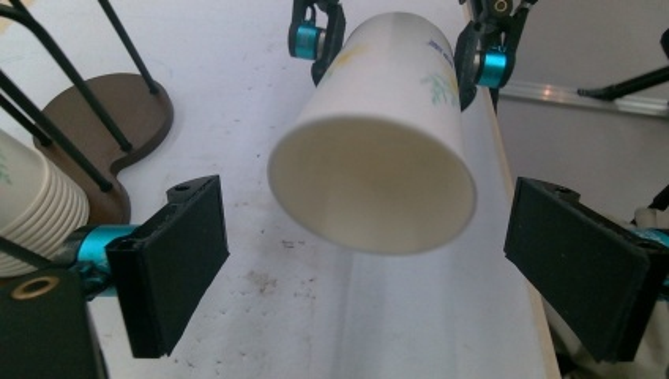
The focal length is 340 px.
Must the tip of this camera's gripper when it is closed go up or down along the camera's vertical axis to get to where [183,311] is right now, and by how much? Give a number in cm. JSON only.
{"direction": "down", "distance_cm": 2.1}

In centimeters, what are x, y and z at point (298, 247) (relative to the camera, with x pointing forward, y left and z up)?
(24.0, 2.5, -4.0)

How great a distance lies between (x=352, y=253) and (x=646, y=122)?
142.9 centimetres

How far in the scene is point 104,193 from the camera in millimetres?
246

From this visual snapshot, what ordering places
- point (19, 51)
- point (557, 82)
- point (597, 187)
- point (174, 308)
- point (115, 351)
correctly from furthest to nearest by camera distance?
point (557, 82), point (597, 187), point (19, 51), point (115, 351), point (174, 308)

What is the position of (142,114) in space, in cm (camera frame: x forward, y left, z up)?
(28.8, 16.2, 6.3)

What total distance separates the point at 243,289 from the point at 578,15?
1.857 m

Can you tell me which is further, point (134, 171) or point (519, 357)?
point (134, 171)

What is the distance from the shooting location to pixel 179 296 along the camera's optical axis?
3.03 inches

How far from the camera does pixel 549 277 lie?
86mm

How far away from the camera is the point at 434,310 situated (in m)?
0.219

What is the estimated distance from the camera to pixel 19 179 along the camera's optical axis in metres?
0.181

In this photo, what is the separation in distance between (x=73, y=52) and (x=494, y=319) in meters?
0.447

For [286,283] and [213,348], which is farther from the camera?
[286,283]

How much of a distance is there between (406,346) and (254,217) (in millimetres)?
134

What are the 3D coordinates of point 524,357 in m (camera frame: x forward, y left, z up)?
(0.205, -0.114, -0.101)

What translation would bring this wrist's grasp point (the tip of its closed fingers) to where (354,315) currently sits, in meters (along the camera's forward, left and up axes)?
(0.103, -0.003, -0.072)

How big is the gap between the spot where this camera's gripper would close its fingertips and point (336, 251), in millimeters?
131

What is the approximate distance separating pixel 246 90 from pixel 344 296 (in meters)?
0.211

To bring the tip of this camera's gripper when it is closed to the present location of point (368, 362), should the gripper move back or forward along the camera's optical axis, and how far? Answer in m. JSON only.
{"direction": "forward", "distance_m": 0.088}

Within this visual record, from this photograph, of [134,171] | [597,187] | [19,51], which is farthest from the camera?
[597,187]

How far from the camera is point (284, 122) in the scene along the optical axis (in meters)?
0.302

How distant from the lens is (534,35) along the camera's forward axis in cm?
137.8

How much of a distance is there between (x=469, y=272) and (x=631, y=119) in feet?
4.452

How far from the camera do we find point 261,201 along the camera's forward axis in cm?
25.9

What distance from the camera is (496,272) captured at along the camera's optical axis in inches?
9.19

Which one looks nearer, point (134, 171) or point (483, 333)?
point (483, 333)
